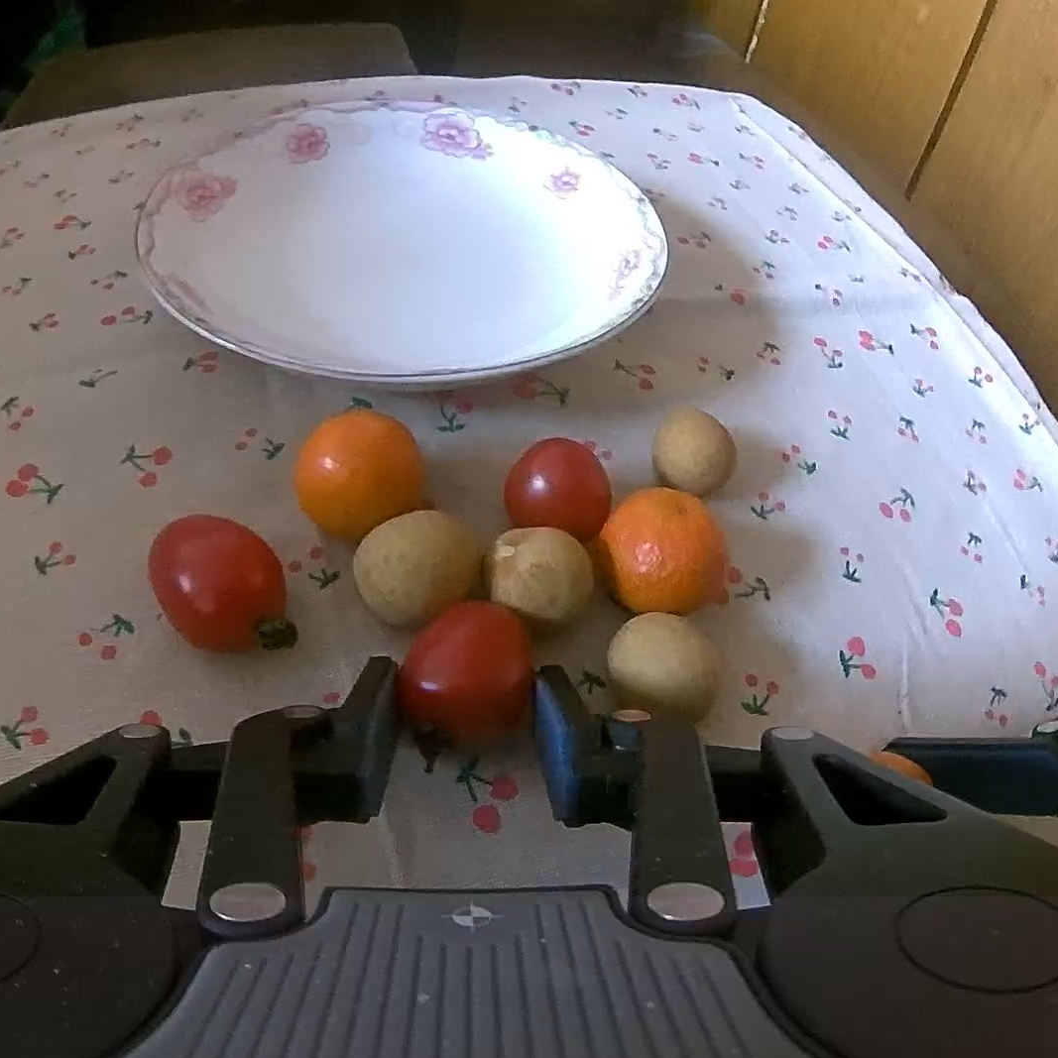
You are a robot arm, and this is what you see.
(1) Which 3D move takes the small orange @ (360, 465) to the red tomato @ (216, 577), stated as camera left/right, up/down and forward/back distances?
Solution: 30 mm to the left, 26 mm down, 20 mm back.
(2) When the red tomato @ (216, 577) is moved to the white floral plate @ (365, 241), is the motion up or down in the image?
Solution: Up.
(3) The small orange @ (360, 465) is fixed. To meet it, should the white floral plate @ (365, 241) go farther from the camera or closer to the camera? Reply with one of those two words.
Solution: Closer.
